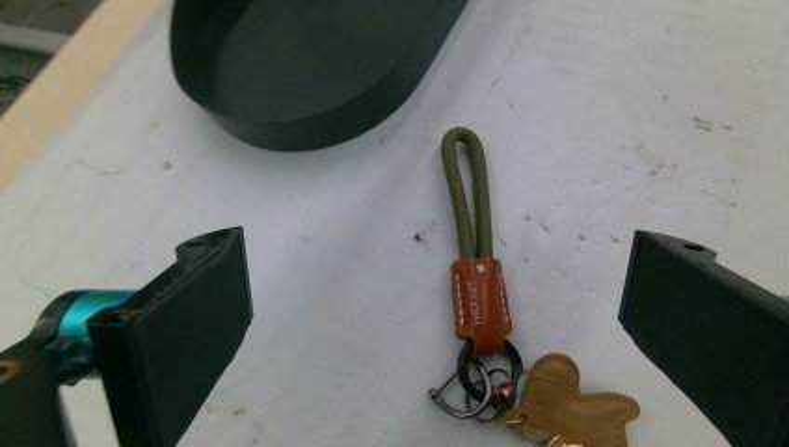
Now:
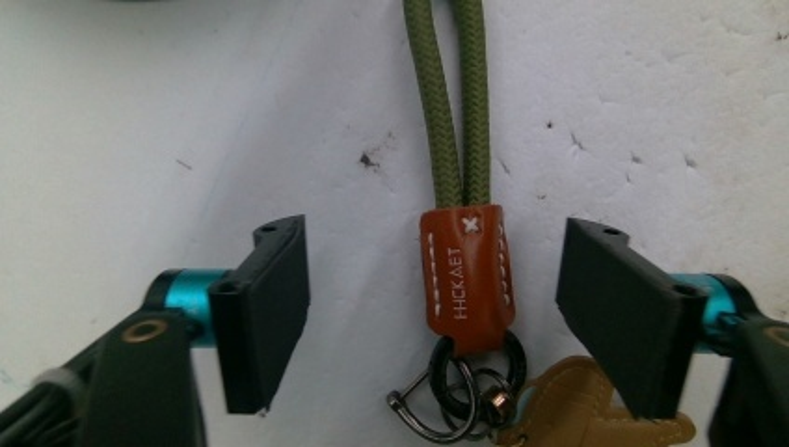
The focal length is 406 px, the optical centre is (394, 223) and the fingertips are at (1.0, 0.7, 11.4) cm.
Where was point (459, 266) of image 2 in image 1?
[474, 292]
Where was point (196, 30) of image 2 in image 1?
[321, 167]
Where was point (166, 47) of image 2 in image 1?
[303, 176]
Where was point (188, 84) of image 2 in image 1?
[314, 195]
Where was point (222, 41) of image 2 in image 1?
[336, 173]
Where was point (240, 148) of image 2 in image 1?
[341, 230]
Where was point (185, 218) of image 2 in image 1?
[301, 272]
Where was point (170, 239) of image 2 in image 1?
[289, 284]
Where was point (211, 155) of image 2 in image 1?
[322, 234]
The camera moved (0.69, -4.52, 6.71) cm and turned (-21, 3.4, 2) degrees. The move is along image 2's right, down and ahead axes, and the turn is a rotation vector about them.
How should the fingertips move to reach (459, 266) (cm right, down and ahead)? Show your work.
Same point in image 1: (474, 292)
Lens distortion: small
Corrected for the turn = (474, 292) rotated by (21, -3.4, -2) degrees = (449, 139)
Shift in y = 139 − 266 = -127 px
Pixels from centre = 139 − 223 = -84 px
Depth = (focal length × move down − pixels from centre × move ahead) / shift = (406 × (-4.52) − (-84) × 6.71) / (-127) = (-1835.12 − (-563.64)) / (-127) = -1271.48 / (-127) = 10.0 cm
Right of the camera = (x − centre x) × depth / focal length = (459 − 394) × 10.0 / 406 = 1.6 cm
Down from the camera = (y − centre y) × depth / focal length = (266 − 223) × 10.0 / 406 = 1.1 cm
From the fingertips = (right, down, depth) − fingertips = (1.6, 1.1, 10.0) − (1.0, 0.7, 11.4) = (0.6, 0.4, -1.4) cm
Between the fingers? yes
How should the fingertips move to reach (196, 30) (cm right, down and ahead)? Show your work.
Same point in image 1: (321, 167)
Lens distortion: small
Corrected for the turn = (321, 167) rotated by (21, -3.4, -2) degrees = (279, 1)
Shift in x = 279 − 196 = 83 px
Pixels from centre = 279 − 394 = -115 px
Depth = (focal length × move right − pixels from centre × move ahead) / shift = (406 × 0.69 − (-115) × 6.71) / 83 = (280.14 − (-771.65)) / 83 = 1051.79 / 83 = 12.7 cm
Right of the camera = (x − centre x) × depth / focal length = (196 − 394) × 12.7 / 406 = -6.2 cm
Down from the camera = (y − centre y) × depth / focal length = (30 − 223) × 12.7 / 406 = -6.0 cm
From the fingertips = (right, down, depth) − fingertips = (-6.2, -6.0, 12.7) − (1.0, 0.7, 11.4) = (-7.2, -6.7, 1.3) cm
Between the fingers? no
